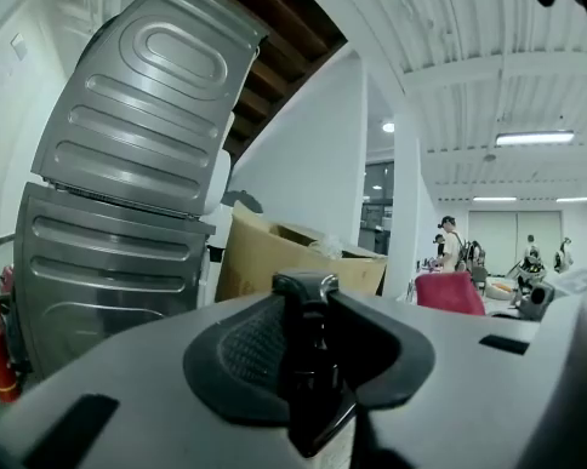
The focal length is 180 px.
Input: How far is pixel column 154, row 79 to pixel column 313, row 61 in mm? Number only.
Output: 1498
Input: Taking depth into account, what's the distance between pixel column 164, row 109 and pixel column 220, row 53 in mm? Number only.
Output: 285
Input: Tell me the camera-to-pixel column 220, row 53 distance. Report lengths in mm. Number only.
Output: 400
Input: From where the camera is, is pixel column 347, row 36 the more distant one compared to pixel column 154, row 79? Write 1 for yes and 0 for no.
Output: 1
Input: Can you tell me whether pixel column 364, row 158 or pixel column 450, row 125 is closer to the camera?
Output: pixel column 364, row 158
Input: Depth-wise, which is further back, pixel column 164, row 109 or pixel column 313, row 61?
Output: pixel column 313, row 61
